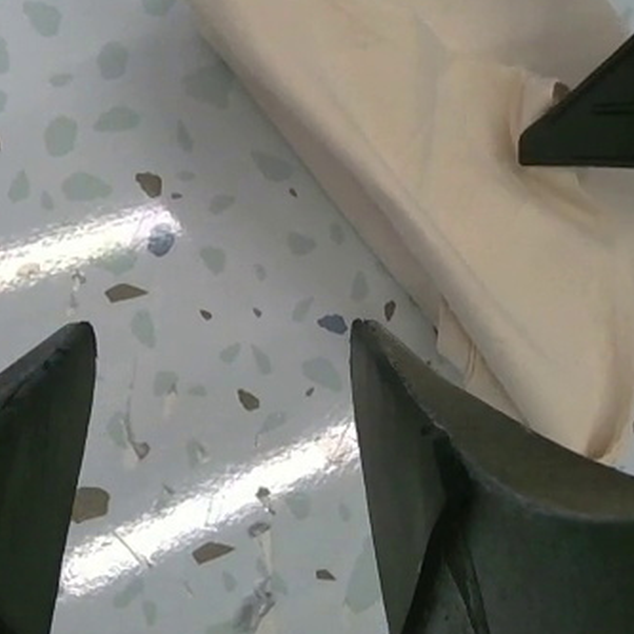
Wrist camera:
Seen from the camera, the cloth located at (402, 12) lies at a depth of 12.6 in.
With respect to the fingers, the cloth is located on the right.
